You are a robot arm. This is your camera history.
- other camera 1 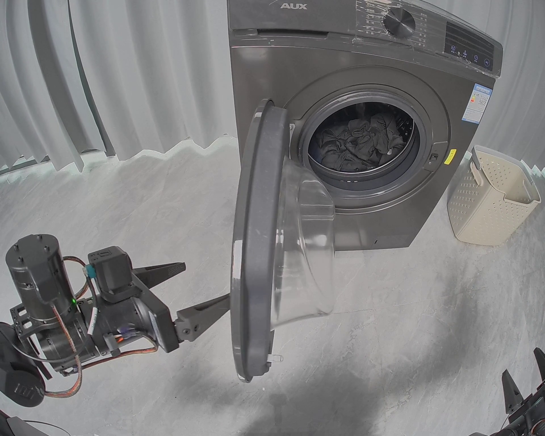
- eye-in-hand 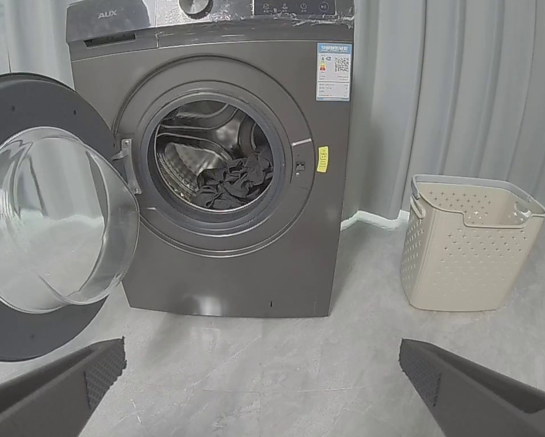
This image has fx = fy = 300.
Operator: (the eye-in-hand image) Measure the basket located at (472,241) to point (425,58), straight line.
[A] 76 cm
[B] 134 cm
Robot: [A] 76 cm
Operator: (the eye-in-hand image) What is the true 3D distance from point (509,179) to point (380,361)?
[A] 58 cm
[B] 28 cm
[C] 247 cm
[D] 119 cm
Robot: [D] 119 cm
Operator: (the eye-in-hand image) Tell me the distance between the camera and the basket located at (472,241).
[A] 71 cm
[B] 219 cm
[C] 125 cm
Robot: [A] 71 cm
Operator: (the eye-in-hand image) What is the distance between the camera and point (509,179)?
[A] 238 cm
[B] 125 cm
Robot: [B] 125 cm
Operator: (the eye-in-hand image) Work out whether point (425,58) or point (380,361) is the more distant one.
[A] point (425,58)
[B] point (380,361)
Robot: [A] point (425,58)
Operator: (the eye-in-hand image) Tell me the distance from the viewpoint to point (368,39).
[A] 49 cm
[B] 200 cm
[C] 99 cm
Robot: [C] 99 cm
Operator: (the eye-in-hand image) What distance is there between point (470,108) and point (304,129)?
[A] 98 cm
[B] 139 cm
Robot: [A] 98 cm
